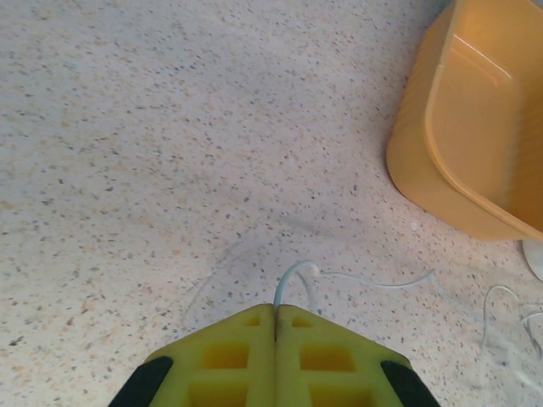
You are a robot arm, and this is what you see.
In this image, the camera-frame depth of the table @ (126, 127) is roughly 228 mm.
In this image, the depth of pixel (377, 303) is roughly 254 mm.
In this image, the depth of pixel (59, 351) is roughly 183 mm.
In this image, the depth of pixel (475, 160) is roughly 327 mm.
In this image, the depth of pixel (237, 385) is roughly 59 mm.
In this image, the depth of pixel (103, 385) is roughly 185 mm.
